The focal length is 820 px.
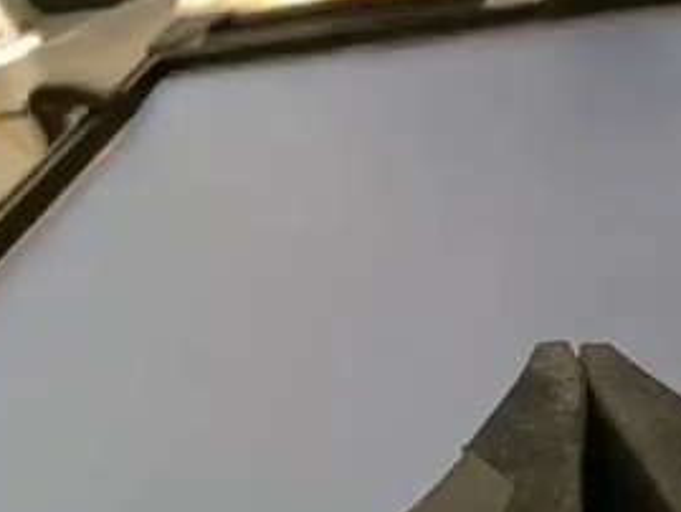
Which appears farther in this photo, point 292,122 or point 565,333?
point 292,122

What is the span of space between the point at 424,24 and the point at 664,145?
0.271 meters

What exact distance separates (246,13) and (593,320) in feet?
1.710

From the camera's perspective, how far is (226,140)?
61.7 cm

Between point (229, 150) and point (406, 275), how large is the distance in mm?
227

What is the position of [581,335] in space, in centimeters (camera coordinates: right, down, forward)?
(10.6, 3.5, 34.9)

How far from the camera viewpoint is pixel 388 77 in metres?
0.615

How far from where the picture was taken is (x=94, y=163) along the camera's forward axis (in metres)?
0.655

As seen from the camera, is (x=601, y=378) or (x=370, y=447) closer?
(x=601, y=378)

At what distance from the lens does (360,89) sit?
0.613m

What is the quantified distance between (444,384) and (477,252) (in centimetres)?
9.0

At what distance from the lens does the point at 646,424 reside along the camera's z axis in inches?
2.98

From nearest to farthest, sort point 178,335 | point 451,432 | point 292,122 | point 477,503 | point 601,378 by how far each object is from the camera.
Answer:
point 477,503 < point 601,378 < point 451,432 < point 178,335 < point 292,122

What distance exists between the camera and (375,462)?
1.099ft

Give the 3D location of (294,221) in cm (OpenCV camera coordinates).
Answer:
(-2.4, -2.0, 49.8)

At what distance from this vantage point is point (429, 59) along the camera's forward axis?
61.7 cm

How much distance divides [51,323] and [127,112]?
0.261m

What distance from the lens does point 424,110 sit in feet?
1.830

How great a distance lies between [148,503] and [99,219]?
26.4 centimetres

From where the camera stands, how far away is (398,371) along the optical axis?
1.219ft

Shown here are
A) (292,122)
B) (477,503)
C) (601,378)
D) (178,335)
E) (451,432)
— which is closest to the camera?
(477,503)

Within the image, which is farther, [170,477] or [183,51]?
[183,51]

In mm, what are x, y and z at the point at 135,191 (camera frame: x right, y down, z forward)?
(-136, -44, 598)
